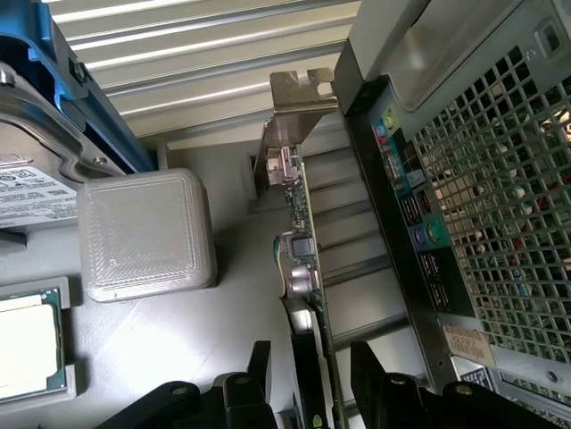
1. Jaw opening for the grey square block near (147, 232) (cm)?
Approximately 2.9 centimetres
2. Would you say the grey square block near (147, 232) or the silver bracket near (300, 98) is farther from the camera?
The silver bracket
3. I need to know which of the processor chip near (26, 349) and the gpu near (305, 260) is farther from the camera.
The processor chip
